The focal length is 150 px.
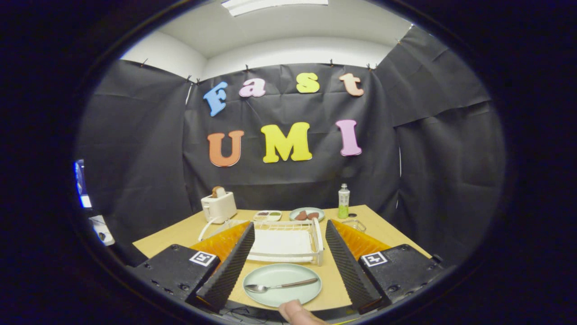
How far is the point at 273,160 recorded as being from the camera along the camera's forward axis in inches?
40.20

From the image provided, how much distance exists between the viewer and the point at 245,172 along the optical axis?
1.02 m

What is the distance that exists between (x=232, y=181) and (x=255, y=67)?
3.926 feet

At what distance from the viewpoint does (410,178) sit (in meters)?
0.80

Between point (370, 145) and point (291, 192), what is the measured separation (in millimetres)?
721

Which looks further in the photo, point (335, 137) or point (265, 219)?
point (335, 137)

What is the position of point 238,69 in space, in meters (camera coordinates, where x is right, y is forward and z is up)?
(-0.527, 1.027, 1.090)

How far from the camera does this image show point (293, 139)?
40.05 inches

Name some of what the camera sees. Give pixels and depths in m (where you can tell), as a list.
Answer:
- pale green plate (282, 284)
- white dish rack (284, 242): 0.487 m
- bottle (343, 201): 0.710 m
- wooden table (180, 232): 0.463 m
- small divided tray (267, 215): 0.798 m
- white toaster (218, 205): 0.667 m

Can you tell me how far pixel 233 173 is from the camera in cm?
101.9

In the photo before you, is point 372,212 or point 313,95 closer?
point 372,212

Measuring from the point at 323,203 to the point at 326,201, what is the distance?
0.03m

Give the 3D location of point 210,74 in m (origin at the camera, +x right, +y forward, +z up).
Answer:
(-0.885, 1.042, 1.137)

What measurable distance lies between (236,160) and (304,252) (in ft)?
2.79

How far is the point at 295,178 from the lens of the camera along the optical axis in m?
1.01

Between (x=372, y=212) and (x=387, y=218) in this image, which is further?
(x=387, y=218)

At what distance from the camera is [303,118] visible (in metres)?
1.01

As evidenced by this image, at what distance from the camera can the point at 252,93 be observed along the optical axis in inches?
39.68
